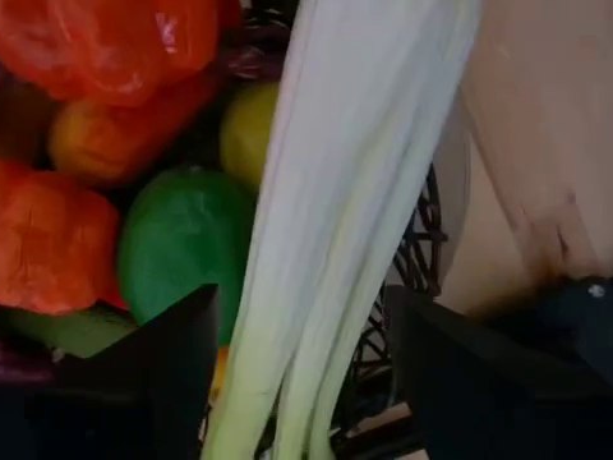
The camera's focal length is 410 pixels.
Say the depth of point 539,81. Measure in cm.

~27.4 centimetres

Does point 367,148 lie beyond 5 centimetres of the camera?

yes

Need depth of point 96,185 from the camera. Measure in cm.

~17.2 centimetres

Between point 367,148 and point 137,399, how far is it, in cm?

~9.7 centimetres

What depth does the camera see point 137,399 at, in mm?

~53 millimetres

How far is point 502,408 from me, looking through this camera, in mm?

~66 millimetres

